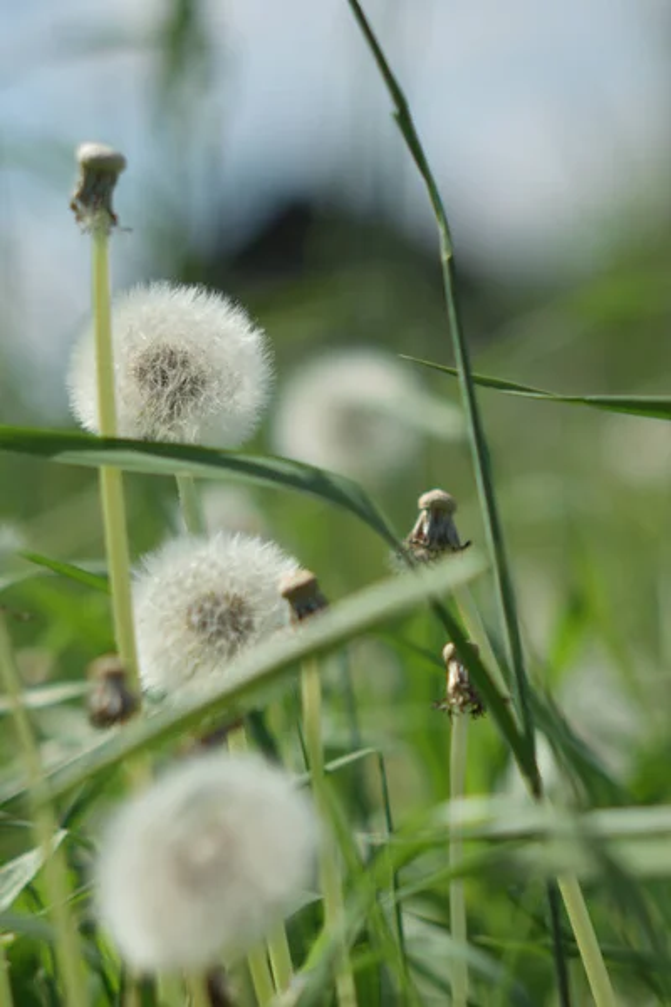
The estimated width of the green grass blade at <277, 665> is 0.6 centimeters.
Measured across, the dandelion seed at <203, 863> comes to 4.5 centimeters.
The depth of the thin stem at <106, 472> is 57.2 centimeters.
